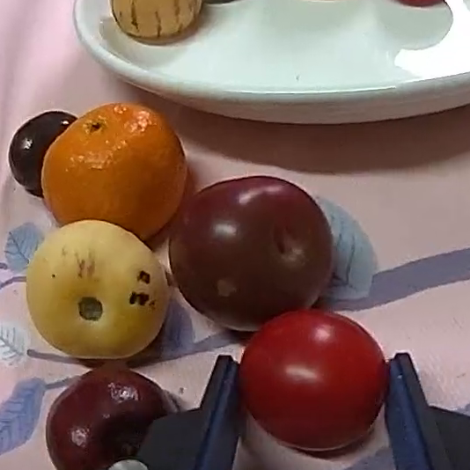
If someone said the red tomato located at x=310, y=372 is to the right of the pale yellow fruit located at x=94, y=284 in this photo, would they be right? yes
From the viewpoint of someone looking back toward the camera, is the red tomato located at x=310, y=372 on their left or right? left
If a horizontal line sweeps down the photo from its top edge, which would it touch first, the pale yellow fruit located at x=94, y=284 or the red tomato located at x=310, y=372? the pale yellow fruit
